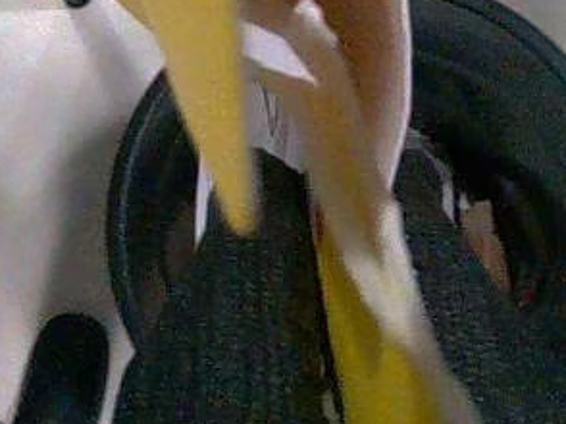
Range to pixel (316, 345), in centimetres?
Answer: 6.7 cm
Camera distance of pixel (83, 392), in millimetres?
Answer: 626 mm
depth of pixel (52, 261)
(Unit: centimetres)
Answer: 66.8 cm
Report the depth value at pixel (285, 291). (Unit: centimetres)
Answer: 6.8 cm
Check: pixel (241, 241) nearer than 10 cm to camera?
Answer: Yes
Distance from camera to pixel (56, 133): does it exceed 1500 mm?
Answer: No
